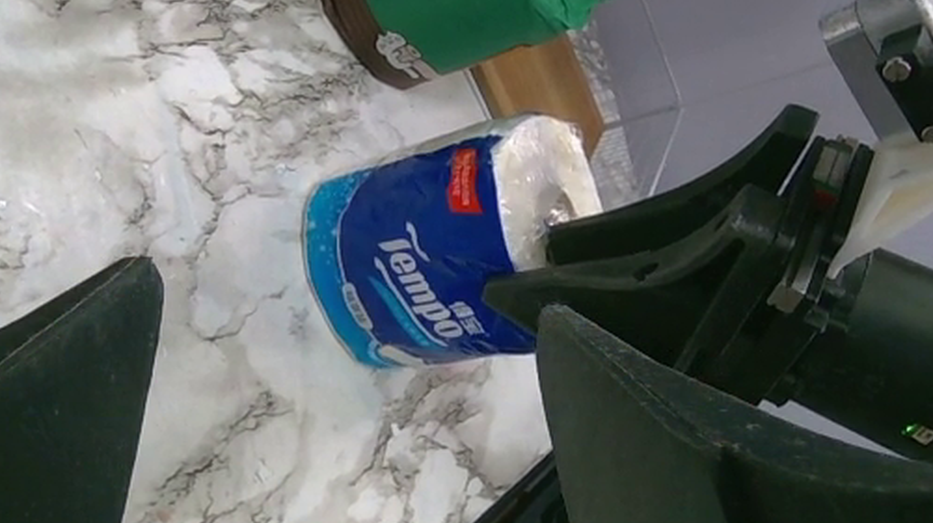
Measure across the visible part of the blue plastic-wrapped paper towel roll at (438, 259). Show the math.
Real size ~ 14.1 cm
Endpoints: (317, 298), (599, 208)
Apparent size = sqrt((599 - 317)**2 + (298 - 208)**2) = 296 px
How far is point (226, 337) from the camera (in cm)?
30.6
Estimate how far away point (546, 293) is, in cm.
26.9
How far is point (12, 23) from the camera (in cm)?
25.9
